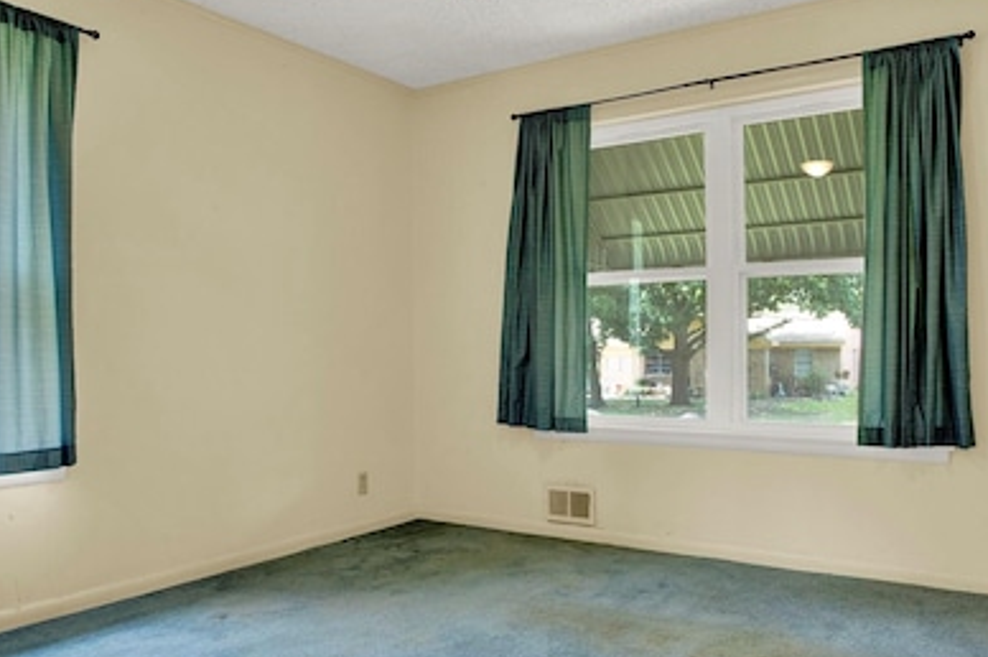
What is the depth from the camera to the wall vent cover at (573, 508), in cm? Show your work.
Edges: (546, 506), (594, 506)
True size parallel to the image plane ≈ 27.4 cm
Size in pixels = 594 − 546 = 48 px
Focal length ≈ 800 px
Distance = focal length × true size ÷ size in pixels = 800 × 27.4 ÷ 48 = 456.7 cm
